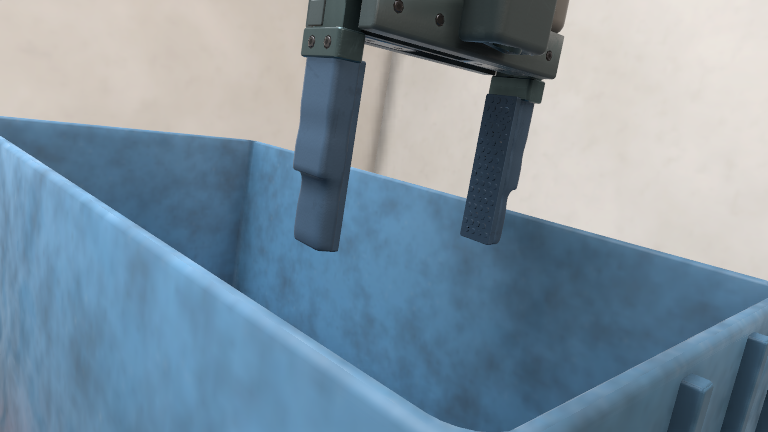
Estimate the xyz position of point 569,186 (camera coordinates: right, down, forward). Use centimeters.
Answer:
(30.4, -4.8, 91.1)

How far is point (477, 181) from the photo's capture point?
287 mm

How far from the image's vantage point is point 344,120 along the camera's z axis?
20.8 centimetres

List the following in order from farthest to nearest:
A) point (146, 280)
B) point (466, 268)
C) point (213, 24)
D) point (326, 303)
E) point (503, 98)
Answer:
point (213, 24), point (326, 303), point (466, 268), point (503, 98), point (146, 280)

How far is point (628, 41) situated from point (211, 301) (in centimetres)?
87.5

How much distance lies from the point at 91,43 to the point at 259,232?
1.639 feet

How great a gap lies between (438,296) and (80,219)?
0.22m

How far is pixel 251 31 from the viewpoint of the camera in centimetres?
95.8

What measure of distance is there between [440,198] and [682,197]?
58.7 cm

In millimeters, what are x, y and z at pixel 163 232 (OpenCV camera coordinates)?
(-185, 14, 467)

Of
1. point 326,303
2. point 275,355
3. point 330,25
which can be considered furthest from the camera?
point 326,303

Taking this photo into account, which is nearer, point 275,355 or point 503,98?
point 275,355

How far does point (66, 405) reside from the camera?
195 mm

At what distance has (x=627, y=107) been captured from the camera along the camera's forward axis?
33.18 inches

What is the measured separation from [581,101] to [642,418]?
85.8 cm

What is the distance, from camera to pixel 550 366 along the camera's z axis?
11.70 inches

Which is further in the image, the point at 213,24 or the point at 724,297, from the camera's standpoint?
the point at 213,24

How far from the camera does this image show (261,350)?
0.10 meters

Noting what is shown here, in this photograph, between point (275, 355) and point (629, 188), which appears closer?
point (275, 355)

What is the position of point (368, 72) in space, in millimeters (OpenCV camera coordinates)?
(-32, -299, 1160)

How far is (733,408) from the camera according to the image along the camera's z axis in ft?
0.55

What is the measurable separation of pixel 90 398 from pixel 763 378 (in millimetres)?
236

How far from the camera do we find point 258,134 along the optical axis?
101.6cm
